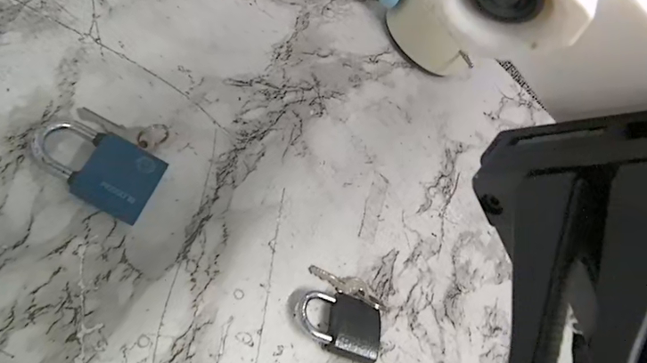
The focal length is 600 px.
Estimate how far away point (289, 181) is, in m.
0.382
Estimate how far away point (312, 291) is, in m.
0.347
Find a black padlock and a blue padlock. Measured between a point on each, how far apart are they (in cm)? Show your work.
Black padlock: at (350, 335), depth ~ 33.2 cm
Blue padlock: at (118, 176), depth ~ 30.1 cm
Difference across the image ~ 14.3 cm
Depth difference = 33.2 - 30.1 = 3.1 cm
Total distance = sqrt(difference across the image**2 + depth difference**2) = sqrt(14.3**2 + 3.1**2) = 14.6 cm
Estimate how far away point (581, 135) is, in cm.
17.2
